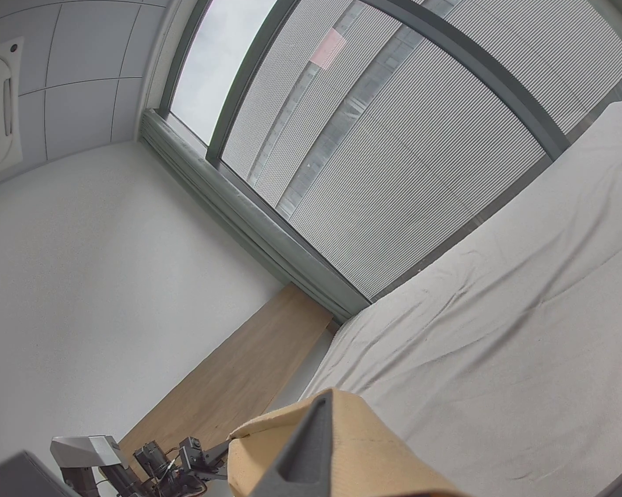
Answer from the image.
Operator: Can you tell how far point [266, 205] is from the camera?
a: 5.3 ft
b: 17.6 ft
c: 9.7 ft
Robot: a: 5.3 ft
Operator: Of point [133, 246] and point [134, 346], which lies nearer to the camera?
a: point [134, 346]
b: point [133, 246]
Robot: a: point [134, 346]
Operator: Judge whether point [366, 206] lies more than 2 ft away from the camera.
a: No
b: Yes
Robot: b: Yes
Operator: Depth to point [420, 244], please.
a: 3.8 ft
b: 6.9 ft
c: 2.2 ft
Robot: a: 3.8 ft
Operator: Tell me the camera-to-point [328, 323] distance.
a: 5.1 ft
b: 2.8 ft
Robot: a: 5.1 ft
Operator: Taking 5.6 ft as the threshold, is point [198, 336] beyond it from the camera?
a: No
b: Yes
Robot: a: No
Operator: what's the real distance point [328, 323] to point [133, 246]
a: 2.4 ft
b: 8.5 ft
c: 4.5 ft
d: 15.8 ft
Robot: c: 4.5 ft
